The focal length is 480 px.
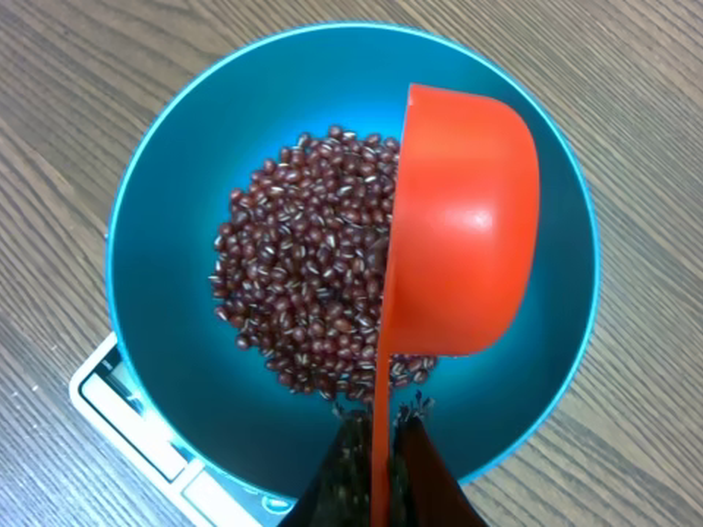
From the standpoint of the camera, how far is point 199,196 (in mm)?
202

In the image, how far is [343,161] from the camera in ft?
0.71

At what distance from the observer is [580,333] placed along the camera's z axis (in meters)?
0.15

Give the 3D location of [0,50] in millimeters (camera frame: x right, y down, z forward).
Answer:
(-198, -121, 287)

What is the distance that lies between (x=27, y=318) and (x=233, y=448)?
17.1 cm

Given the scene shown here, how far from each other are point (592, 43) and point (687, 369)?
198 millimetres

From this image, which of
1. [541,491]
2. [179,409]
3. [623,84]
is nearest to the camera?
[179,409]

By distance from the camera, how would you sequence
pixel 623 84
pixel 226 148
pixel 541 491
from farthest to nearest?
1. pixel 623 84
2. pixel 541 491
3. pixel 226 148

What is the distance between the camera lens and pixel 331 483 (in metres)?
0.06

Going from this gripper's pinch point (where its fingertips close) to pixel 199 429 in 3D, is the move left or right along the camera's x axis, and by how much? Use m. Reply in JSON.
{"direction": "left", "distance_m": 0.059}

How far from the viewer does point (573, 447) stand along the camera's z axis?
24.7 cm

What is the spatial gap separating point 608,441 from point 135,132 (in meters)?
0.31

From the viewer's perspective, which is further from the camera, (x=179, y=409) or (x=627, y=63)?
(x=627, y=63)

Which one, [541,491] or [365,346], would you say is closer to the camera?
[365,346]

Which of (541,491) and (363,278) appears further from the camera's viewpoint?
(541,491)

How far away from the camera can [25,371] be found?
0.876ft

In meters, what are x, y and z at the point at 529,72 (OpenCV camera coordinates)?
(0.105, -0.113, 0.270)

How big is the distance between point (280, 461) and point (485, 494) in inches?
5.24

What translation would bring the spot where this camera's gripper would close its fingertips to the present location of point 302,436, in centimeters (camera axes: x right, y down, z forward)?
(-2.8, 3.5, 9.8)

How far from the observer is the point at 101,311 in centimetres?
26.8

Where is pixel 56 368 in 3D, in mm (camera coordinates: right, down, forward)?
(-156, 56, 266)

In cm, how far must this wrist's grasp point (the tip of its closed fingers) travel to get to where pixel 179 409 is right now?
9.9

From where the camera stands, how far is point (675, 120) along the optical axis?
26.2 centimetres

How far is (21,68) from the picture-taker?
28.5cm

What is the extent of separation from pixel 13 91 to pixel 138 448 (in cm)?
21.0

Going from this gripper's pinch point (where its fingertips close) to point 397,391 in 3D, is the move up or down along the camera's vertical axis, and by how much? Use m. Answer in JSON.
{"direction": "down", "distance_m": 0.024}

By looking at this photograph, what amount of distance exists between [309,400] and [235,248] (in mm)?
74
